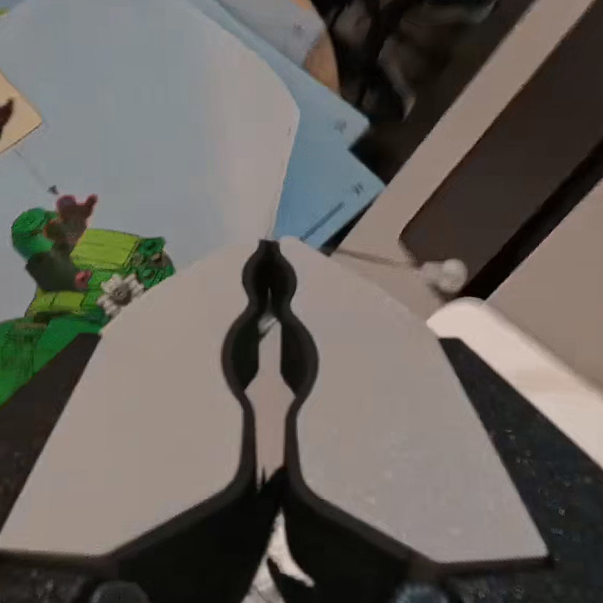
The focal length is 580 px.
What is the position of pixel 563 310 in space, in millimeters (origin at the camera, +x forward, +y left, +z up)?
(281, -122, -4)

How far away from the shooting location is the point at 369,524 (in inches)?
2.69

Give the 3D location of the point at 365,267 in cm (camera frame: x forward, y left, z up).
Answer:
(44.3, -4.7, 2.7)

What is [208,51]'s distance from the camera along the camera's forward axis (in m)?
0.183

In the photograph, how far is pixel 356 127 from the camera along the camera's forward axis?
0.182 m

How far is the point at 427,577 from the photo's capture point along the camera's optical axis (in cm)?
6.4

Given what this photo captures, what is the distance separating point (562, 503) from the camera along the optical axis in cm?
7.3

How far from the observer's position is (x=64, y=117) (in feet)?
0.574

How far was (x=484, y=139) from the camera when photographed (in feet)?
1.293

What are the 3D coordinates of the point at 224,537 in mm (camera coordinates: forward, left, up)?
(72, 10, -29)

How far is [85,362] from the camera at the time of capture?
0.290 ft

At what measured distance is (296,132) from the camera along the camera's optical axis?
0.182 meters
